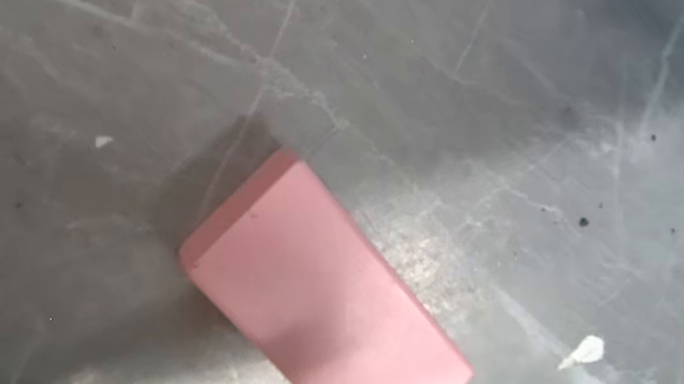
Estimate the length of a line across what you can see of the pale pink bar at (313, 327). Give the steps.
Actual span ≈ 2.8 cm
Edge pixels: (275, 364), (384, 259)
Span in the image = √((384 − 275)² + (364 − 259)²) = 151 px
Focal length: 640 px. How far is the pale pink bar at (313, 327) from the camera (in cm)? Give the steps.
Depth = focal length × actual span ÷ span in the image = 640 × 2.8 ÷ 151 = 11.9 cm
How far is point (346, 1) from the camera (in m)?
0.13
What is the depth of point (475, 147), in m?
0.15
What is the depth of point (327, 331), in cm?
12.6
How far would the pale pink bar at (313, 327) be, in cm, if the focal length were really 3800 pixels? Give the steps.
Depth = focal length × actual span ÷ span in the image = 3800 × 2.8 ÷ 151 = 70.5 cm
